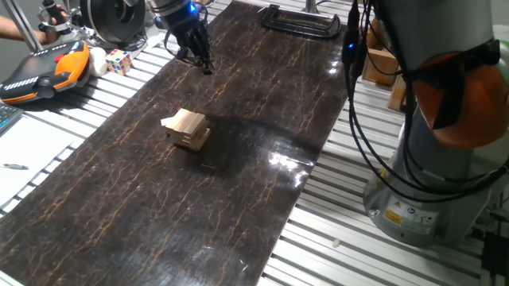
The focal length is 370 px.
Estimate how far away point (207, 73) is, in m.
0.828
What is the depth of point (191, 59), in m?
0.757
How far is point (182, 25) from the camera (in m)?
0.717
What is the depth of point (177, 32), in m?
0.729
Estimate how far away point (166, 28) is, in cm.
73.3
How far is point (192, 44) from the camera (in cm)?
76.4
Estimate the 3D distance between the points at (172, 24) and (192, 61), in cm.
8.5
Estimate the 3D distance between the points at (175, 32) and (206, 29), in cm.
10.0
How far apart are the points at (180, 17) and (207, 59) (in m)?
0.134
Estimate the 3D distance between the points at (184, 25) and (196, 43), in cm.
5.5
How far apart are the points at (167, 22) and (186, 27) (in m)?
0.037
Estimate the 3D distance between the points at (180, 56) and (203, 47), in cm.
7.7
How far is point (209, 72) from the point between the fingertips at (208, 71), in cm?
1.3
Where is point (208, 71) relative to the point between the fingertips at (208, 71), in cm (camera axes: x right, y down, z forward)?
0.2, 0.5, -1.5
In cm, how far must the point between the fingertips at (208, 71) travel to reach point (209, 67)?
2.0
